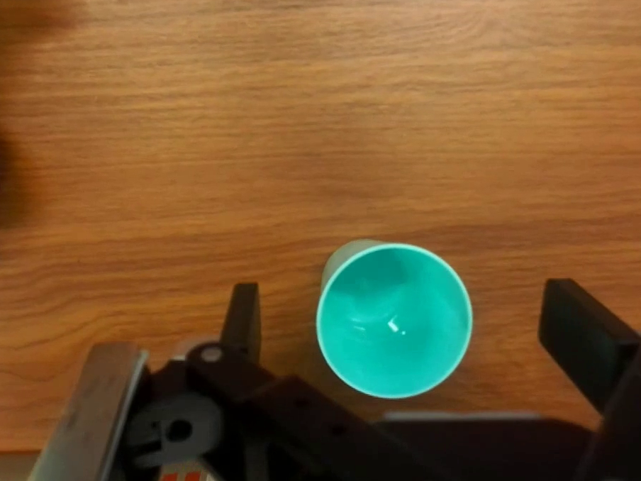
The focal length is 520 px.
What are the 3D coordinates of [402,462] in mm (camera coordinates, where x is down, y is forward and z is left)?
(32, 74, -12)

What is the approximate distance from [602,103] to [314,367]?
0.565 feet

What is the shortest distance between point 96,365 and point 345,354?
113mm

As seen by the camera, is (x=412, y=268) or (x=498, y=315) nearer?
(x=412, y=268)

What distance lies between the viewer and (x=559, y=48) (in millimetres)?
226

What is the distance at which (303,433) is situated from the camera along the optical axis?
0.273 feet

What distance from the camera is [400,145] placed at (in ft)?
0.75

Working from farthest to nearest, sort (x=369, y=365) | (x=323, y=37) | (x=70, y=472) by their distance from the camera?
(x=323, y=37) > (x=369, y=365) > (x=70, y=472)

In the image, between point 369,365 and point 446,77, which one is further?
point 446,77

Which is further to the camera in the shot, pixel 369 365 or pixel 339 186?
pixel 339 186

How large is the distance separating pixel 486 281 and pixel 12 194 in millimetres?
214

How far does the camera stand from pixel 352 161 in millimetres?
229

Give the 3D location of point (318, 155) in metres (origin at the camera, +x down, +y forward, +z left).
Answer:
(-0.037, 0.228, 0.001)

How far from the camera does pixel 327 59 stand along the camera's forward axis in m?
0.22

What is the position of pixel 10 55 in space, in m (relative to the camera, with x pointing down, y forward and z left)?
(-0.078, 0.220, 0.131)

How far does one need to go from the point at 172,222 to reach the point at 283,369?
0.08 metres

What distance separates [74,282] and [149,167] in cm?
6.2

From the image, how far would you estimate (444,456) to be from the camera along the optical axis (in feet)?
0.27

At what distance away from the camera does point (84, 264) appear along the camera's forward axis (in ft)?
0.76

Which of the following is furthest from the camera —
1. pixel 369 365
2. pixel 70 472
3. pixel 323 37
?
pixel 323 37

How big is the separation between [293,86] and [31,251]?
0.14 m

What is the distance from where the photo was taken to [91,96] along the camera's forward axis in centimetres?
22.3

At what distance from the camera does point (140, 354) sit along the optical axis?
0.11 meters
